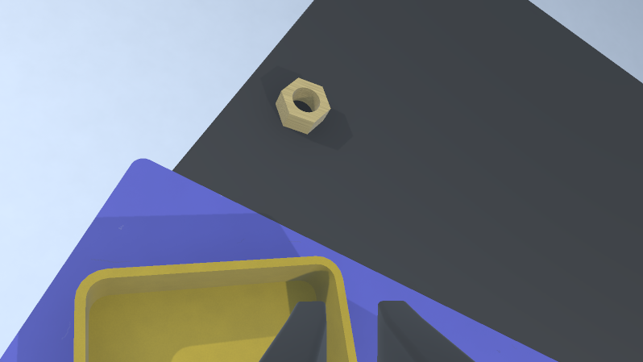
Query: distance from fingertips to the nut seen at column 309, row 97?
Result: Distance is 34.2 cm.
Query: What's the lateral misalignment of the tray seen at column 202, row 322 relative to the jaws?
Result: 8.9 cm left, more or less.
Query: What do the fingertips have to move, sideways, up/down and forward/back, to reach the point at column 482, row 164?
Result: I'd say 15.1 cm right, 4.7 cm up and 36.7 cm forward.
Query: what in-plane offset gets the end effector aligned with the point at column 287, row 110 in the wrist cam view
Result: Translate 3.5 cm left and 9.3 cm up.
